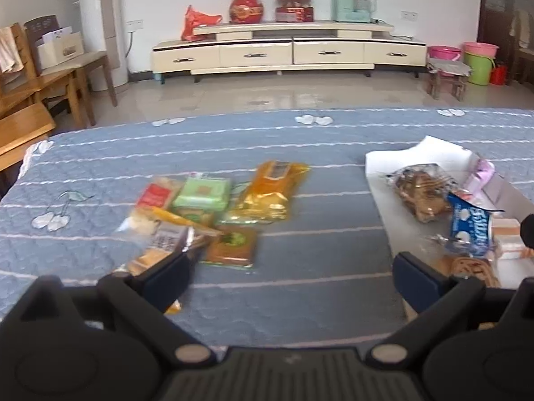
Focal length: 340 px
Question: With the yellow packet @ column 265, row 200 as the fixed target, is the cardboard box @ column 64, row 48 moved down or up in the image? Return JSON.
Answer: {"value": "down"}

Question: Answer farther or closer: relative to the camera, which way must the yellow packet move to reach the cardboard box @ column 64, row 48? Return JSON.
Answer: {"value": "farther"}

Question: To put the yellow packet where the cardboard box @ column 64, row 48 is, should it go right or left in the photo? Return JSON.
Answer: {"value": "left"}

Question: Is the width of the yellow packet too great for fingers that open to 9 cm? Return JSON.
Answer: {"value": false}

